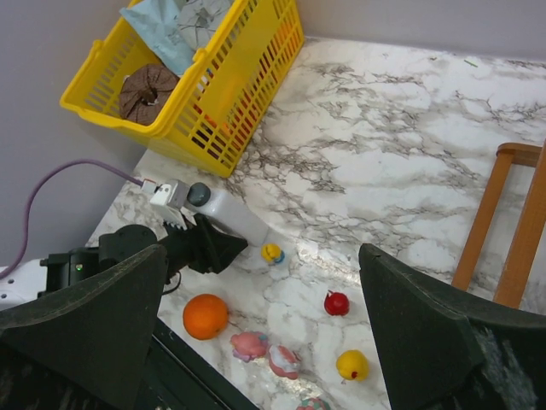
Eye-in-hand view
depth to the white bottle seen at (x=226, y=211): 52 cm
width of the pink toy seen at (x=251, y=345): 6 cm
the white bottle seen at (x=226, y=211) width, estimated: 5 cm
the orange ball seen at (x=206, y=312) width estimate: 7 cm
